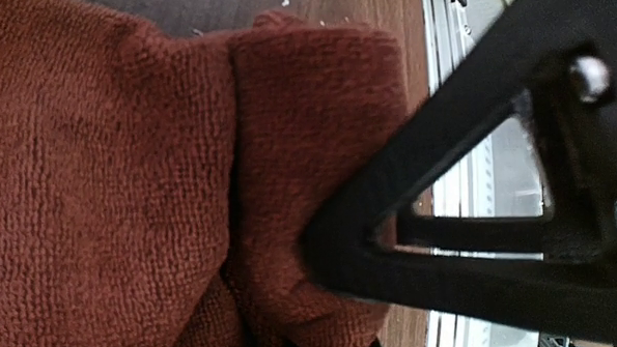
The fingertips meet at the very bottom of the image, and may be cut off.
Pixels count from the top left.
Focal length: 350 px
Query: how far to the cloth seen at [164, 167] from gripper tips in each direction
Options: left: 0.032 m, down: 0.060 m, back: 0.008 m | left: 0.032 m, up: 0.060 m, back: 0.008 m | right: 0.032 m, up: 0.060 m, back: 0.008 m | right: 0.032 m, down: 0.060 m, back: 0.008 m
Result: left: 0.032 m, up: 0.060 m, back: 0.008 m
